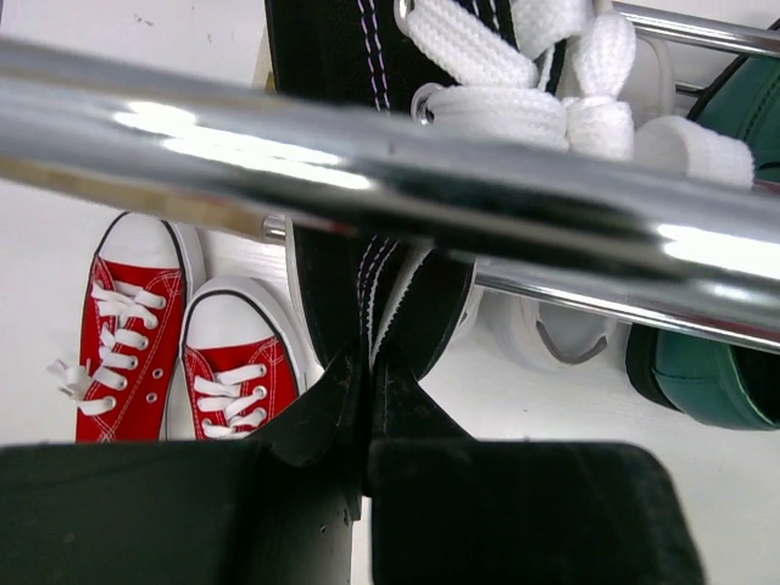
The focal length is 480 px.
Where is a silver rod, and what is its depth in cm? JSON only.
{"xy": [716, 35], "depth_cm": 20.7}
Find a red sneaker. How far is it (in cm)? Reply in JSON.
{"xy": [148, 262], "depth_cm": 35.6}
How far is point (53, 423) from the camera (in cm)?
40.9
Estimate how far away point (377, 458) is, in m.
0.033
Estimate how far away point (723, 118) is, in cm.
30.6
